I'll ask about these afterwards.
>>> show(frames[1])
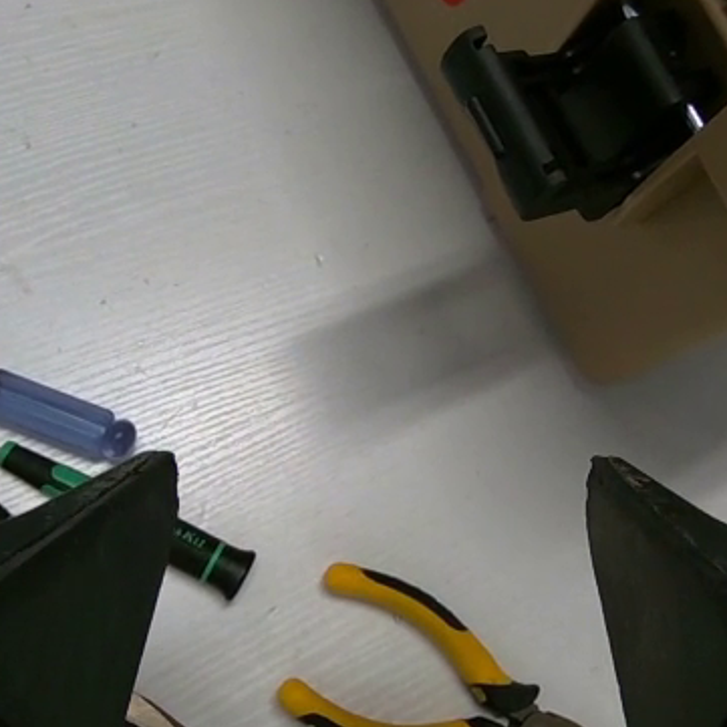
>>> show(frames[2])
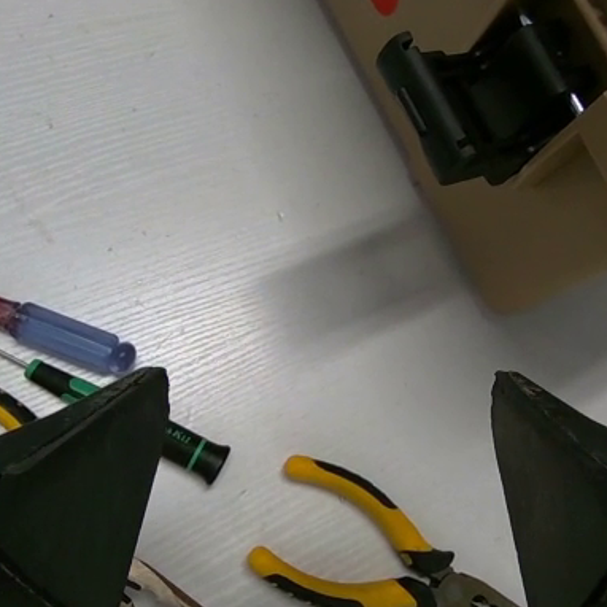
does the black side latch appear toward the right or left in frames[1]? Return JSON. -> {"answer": "right"}
